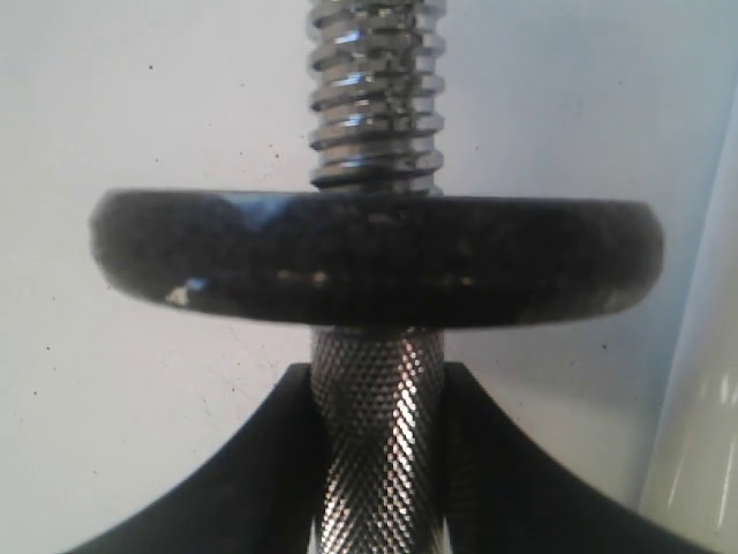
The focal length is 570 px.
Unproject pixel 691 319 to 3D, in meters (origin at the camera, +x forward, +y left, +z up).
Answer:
(0.144, -0.081, -0.017)

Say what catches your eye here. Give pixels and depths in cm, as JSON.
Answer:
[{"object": "bar", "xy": [376, 403], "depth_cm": 9.2}, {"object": "black disc", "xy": [376, 260], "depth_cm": 6.6}]

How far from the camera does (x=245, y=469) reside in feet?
0.255

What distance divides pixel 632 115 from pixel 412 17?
85 mm

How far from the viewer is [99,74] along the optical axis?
0.228 metres

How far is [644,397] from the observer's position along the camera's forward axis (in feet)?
0.485

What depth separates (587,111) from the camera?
0.506 ft

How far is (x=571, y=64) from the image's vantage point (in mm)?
157

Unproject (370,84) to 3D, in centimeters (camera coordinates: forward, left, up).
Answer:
(9.2, -0.1, 2.7)

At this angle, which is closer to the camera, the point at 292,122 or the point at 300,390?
the point at 300,390

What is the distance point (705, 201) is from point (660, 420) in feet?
0.184

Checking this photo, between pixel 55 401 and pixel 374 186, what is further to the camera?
pixel 55 401

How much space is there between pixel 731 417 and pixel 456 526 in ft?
0.284

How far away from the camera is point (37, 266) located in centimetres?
24.2

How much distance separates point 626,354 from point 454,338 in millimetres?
46

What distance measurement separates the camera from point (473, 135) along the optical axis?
0.169 metres

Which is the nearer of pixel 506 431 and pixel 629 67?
pixel 506 431

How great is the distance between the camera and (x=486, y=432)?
0.086 meters
